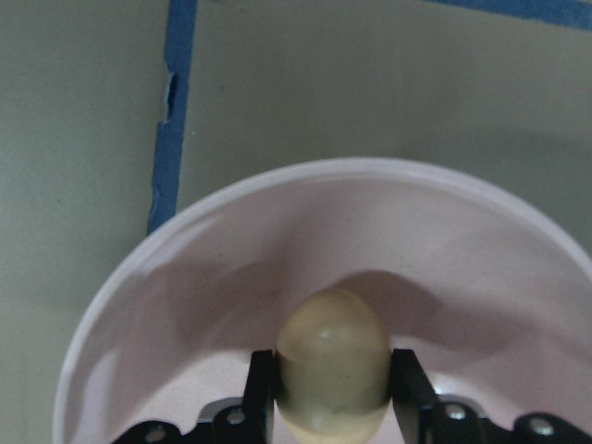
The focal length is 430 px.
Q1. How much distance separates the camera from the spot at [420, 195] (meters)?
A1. 0.154 m

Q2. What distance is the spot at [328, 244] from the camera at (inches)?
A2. 6.3 in

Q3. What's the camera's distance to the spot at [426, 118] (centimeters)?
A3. 16.4 cm

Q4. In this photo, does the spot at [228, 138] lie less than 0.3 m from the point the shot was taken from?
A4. yes

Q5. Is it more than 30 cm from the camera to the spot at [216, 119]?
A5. no

